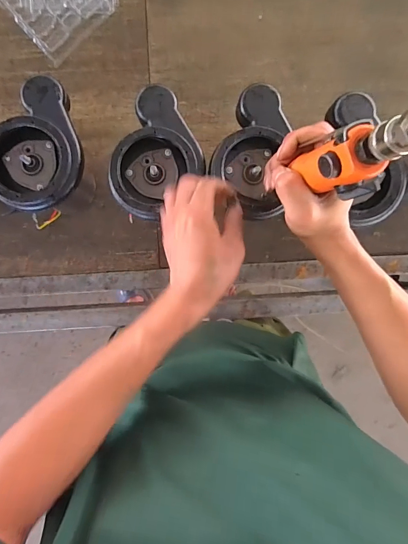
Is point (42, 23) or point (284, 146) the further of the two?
point (42, 23)

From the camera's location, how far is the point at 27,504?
26.7cm

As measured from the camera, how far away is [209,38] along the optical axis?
1.918 ft

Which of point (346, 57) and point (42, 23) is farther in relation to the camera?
point (346, 57)

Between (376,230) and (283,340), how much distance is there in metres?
0.291

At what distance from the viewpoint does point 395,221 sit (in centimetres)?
62.4

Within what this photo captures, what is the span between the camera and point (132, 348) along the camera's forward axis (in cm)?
30.4

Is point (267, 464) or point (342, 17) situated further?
point (342, 17)

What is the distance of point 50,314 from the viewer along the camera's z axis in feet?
1.914

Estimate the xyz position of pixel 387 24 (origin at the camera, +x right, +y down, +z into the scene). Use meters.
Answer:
(0.338, -0.462, 0.605)

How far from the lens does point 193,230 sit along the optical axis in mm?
319

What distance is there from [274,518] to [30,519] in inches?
7.53

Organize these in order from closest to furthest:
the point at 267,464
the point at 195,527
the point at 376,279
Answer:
the point at 195,527 → the point at 267,464 → the point at 376,279

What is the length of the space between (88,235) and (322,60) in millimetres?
534

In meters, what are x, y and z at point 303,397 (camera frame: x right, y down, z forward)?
(0.097, 0.121, 0.348)

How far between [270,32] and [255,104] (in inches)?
11.37

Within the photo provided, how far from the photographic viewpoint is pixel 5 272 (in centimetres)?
58.7

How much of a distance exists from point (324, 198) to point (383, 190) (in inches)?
7.65

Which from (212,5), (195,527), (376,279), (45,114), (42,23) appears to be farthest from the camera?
(212,5)

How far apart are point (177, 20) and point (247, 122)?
32.7 cm

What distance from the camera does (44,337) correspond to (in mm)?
1405

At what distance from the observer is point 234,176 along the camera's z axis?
43.7 cm

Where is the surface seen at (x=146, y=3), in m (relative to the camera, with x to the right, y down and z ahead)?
(-0.108, -0.495, 0.571)
